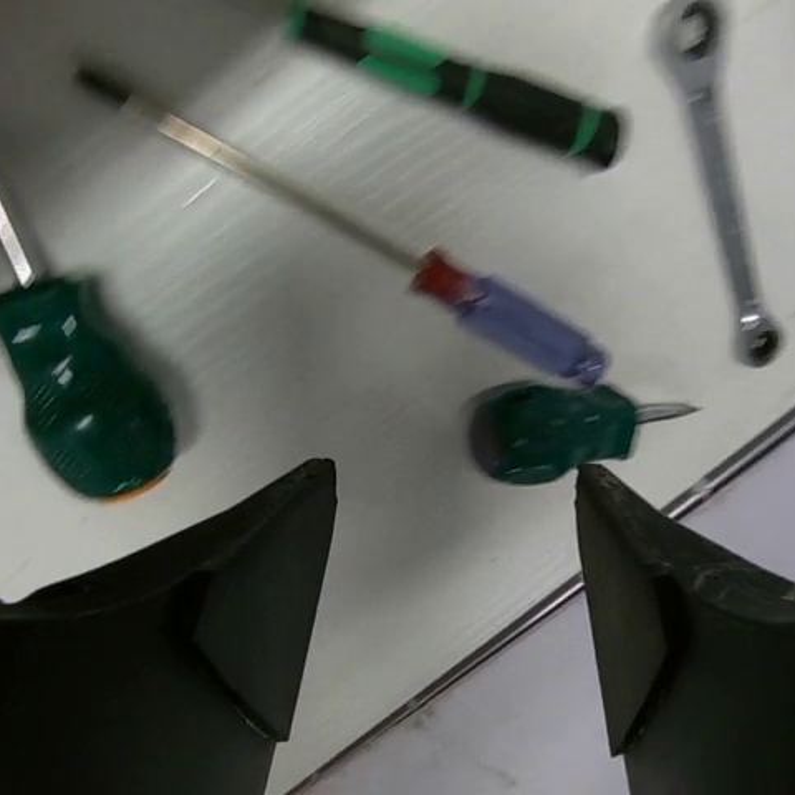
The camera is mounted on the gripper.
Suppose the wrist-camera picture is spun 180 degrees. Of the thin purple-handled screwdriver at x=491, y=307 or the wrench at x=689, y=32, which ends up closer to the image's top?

The thin purple-handled screwdriver.

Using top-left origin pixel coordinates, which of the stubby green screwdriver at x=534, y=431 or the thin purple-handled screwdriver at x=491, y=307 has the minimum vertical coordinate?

The thin purple-handled screwdriver.

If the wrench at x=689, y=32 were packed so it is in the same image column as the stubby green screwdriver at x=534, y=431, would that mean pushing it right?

No.

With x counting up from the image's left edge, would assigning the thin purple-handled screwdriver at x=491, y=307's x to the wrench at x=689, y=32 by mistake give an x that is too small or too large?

Too small.

